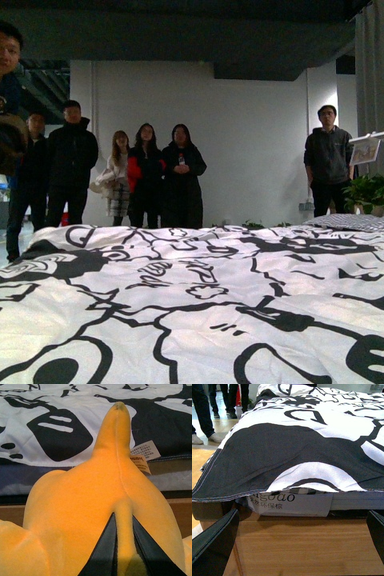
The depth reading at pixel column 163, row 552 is 6.9 cm.
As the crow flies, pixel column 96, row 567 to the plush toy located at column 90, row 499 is 5.6 cm.
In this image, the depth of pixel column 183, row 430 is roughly 25.3 cm.
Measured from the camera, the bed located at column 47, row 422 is 26.0 cm away.
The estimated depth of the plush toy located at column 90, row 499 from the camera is 11.6 cm.
